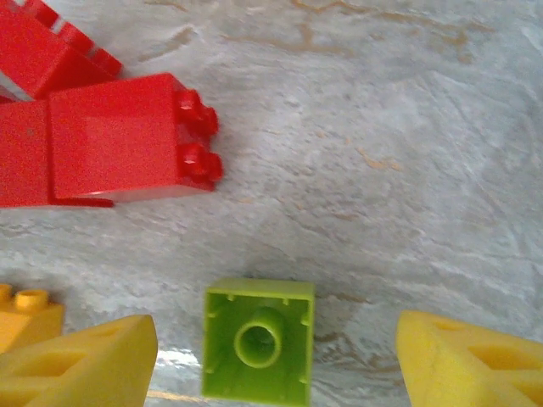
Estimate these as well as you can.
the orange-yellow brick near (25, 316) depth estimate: 114 millimeters
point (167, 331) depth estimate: 121 millimeters
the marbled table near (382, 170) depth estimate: 112 millimeters
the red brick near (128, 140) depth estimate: 92 millimeters
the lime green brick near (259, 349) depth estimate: 106 millimeters
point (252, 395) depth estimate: 98 millimeters
